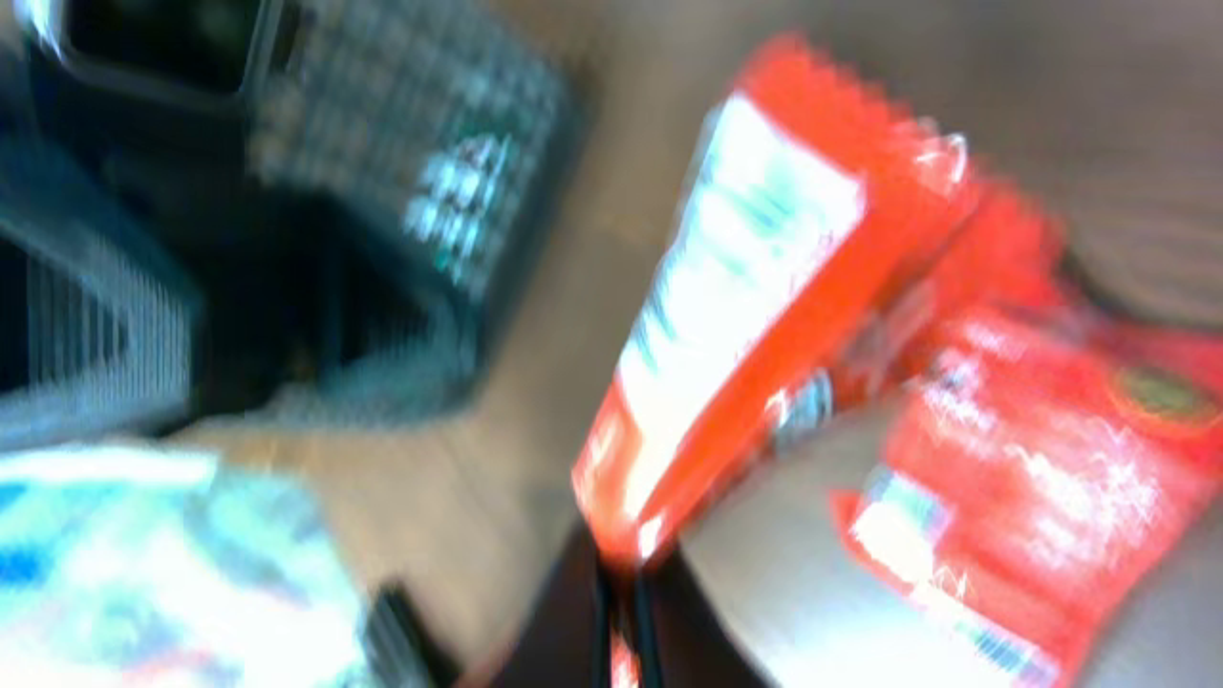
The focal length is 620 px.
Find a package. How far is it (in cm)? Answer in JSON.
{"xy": [1042, 488], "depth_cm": 22.3}
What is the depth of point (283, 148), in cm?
40.5
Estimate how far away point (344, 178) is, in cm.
43.6
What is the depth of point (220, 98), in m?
0.160
